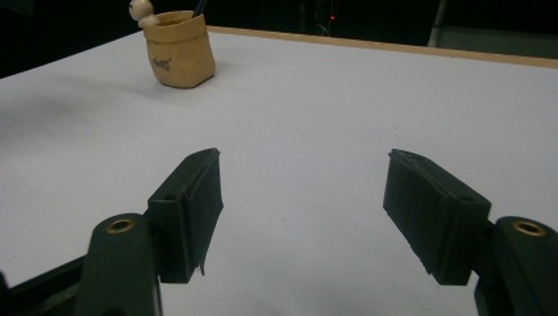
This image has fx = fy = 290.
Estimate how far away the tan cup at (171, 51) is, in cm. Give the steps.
Real size ≈ 7.4 cm
Edges: (149, 57), (208, 42)
Size in the image = √((208 − 149)² + (57 − 42)²) = 61 px
Distance = focal length × real size ÷ size in the image = 290 × 7.4 ÷ 61 = 35.2 cm
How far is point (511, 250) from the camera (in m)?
0.059
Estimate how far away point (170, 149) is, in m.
0.261
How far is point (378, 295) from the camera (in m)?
0.143
